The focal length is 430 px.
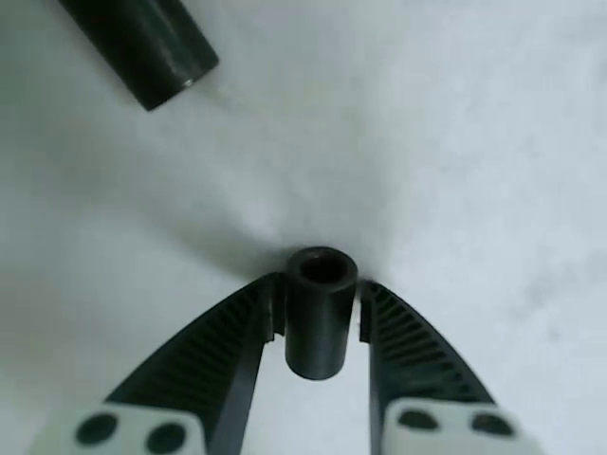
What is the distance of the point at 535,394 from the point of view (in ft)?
0.531

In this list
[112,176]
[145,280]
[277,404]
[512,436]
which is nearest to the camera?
[512,436]

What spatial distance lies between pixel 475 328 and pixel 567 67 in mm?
85

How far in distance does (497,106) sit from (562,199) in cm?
3.4

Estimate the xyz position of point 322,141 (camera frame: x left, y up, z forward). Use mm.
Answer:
(-3, 22, 111)

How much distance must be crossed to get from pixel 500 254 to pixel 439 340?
4.2cm

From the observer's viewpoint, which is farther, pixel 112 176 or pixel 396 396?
pixel 112 176

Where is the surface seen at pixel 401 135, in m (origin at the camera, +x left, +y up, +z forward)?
(-0.023, 0.024, 0.109)

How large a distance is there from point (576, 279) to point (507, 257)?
0.92 inches

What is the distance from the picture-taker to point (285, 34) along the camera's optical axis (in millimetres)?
98

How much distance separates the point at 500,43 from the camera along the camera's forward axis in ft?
0.317

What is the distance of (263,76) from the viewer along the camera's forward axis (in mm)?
104

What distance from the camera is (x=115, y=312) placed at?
0.492 feet

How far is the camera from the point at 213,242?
13.1cm

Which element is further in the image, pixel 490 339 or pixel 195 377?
pixel 490 339

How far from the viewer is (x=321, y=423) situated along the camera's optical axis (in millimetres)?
181

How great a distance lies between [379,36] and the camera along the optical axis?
9.7 centimetres

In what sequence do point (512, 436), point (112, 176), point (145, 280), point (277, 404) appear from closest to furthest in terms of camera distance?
point (512, 436) < point (112, 176) < point (145, 280) < point (277, 404)

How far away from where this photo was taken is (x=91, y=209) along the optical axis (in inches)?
4.99

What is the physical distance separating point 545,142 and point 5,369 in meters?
0.208

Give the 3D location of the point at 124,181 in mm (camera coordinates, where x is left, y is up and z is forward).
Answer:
(53, 13, 121)

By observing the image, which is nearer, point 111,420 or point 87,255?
point 111,420

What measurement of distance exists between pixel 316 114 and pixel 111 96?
52 mm
